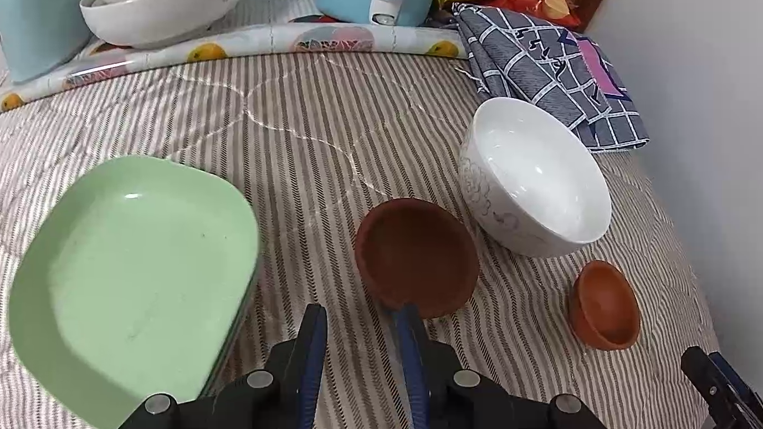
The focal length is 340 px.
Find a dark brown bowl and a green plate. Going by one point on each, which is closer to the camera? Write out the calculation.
Dark brown bowl: at (415, 254), depth: about 19.9 cm
Green plate: at (132, 287), depth: about 16.0 cm
Compare the depths: 16.0 < 19.9
Closer: green plate
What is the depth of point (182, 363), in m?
0.147
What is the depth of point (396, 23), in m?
0.330
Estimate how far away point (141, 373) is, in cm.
13.8
